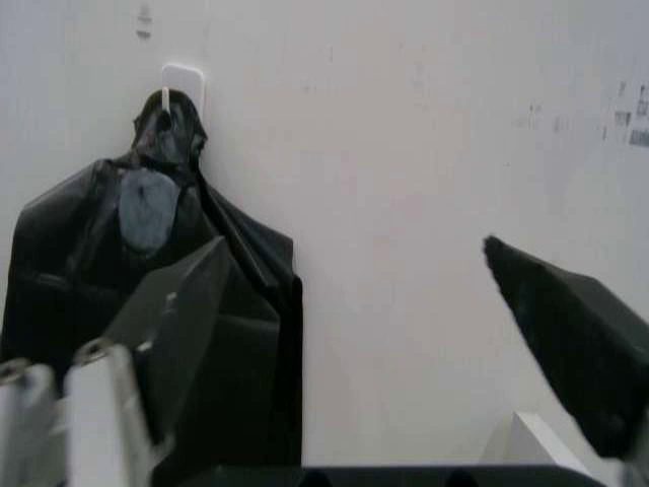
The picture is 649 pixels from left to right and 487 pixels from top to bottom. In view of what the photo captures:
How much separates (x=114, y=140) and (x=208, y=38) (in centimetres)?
14.4

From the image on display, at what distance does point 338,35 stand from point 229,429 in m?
0.356

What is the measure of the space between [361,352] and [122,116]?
0.351 meters

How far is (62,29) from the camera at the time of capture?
375mm

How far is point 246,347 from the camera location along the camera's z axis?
1.214ft

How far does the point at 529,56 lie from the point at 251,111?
312mm

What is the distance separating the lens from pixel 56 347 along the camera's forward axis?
360 millimetres

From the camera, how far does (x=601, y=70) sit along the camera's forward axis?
35.6 centimetres

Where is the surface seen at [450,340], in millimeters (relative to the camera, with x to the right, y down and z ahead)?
(154, 82, 390)

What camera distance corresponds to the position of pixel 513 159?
36.8cm

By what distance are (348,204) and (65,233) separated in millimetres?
310

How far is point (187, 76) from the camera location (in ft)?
1.211

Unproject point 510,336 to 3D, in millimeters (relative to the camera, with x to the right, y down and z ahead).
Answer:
(224, 78, 386)

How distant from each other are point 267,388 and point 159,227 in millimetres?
177

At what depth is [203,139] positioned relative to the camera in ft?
1.150

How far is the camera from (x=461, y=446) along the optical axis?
1.321 ft

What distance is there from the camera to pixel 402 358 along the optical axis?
0.395 metres

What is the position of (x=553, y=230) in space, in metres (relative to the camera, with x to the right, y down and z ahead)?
(0.265, -0.015, 0.373)
